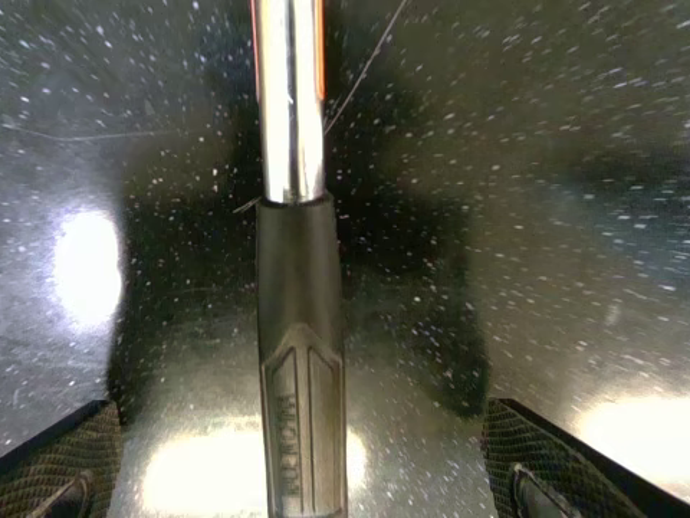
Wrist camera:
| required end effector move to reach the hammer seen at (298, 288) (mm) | left by 1, then up by 35, then back by 8 |
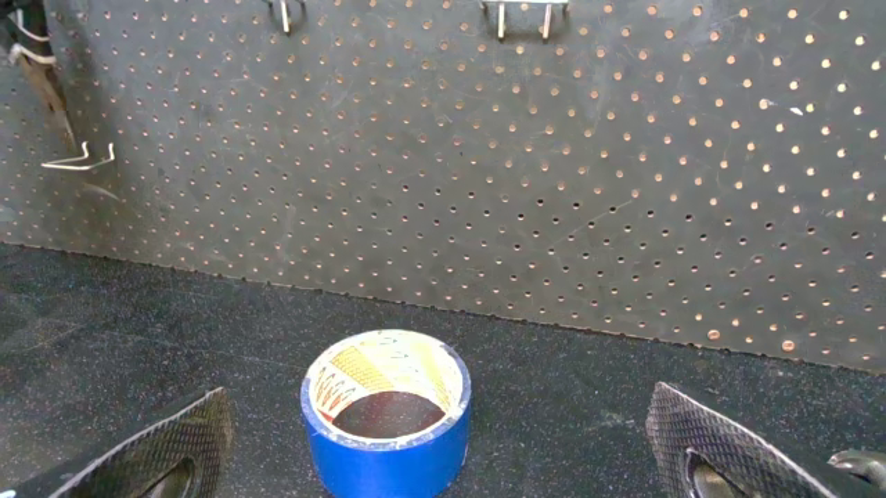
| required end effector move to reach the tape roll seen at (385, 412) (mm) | left by 38, then down by 155, then forward by 134 |
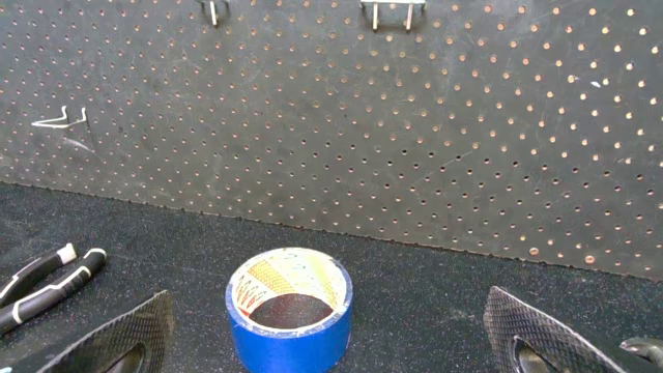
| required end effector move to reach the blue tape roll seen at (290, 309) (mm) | left by 37, then down by 155, then forward by 135 |
